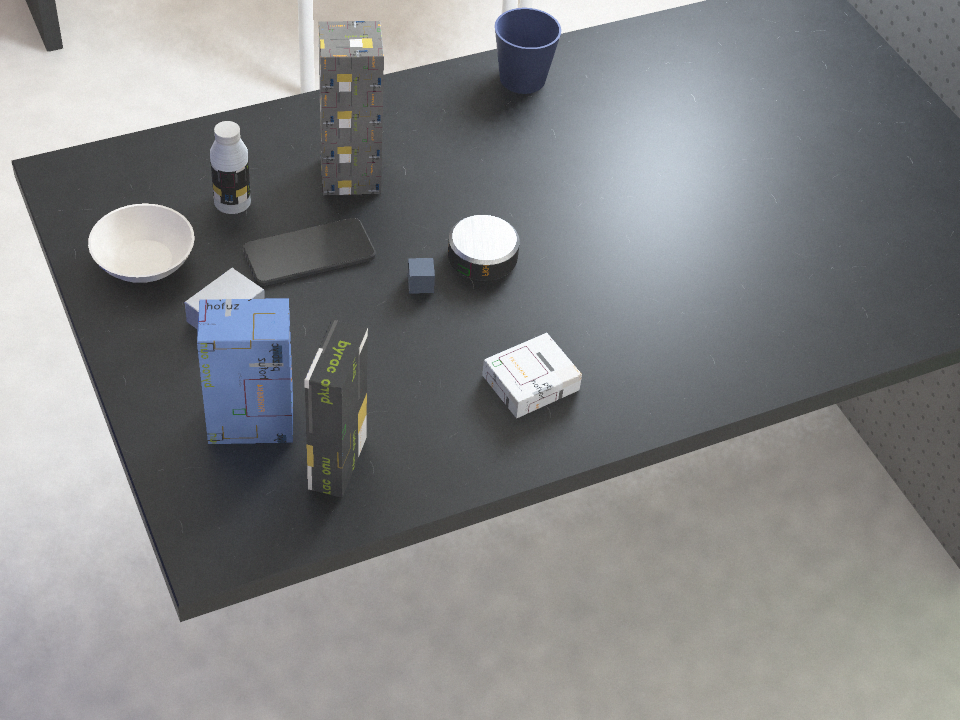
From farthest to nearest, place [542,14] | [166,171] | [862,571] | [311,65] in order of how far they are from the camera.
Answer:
1. [311,65]
2. [862,571]
3. [542,14]
4. [166,171]

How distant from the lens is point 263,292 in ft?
5.92

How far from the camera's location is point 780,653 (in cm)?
231.8

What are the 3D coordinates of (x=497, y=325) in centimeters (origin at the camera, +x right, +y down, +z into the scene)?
(2.0, -4.0, 183.4)

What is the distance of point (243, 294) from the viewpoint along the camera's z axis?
5.884 ft

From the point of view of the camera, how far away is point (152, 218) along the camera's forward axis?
6.177 feet

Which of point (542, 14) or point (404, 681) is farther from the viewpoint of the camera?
point (404, 681)

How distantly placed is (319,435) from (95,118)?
1.61 meters

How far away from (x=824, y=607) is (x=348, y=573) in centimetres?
72.2

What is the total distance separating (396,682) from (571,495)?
43.3 cm

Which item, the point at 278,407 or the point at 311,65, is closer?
the point at 278,407

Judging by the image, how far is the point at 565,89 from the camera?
6.974ft

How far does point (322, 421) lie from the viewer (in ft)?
5.15

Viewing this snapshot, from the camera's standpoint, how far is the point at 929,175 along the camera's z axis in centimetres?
205.7

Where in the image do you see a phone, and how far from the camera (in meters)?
[308,251], 1.882 meters

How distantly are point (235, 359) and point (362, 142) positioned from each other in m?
0.42

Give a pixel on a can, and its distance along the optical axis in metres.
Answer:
(483,247), 1.868 metres

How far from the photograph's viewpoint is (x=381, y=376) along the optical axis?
5.813ft

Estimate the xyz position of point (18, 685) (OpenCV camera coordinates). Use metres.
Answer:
(-0.649, 0.458, 2.206)
